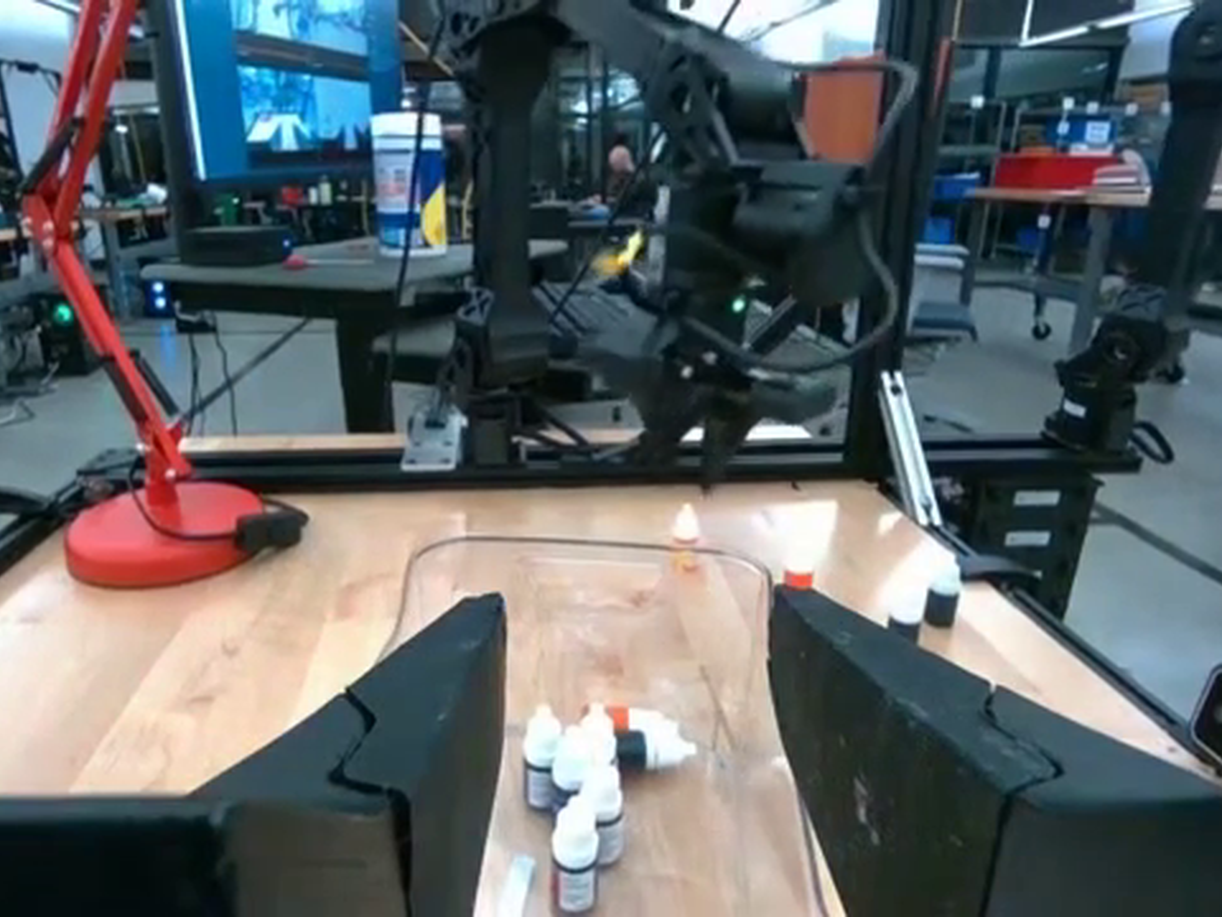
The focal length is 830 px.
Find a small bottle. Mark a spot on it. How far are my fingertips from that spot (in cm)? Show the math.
Where the fingertips would meet: at (630, 611), depth ≈ 11.0 cm
Small bottle: at (602, 790), depth ≈ 35.6 cm
Forward = object depth − fingertip depth = 35.6 − 11.0 = 24.6 cm
Right of the fingertips ≈ 1.1 cm
Down from the fingertips ≈ 12.1 cm
Distance = √(forward² + right² + down²) = √(24.6² + 1.1² + 12.1²) = 27.4 cm
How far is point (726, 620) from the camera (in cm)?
54.0
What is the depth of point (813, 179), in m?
0.45
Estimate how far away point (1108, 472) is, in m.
0.77
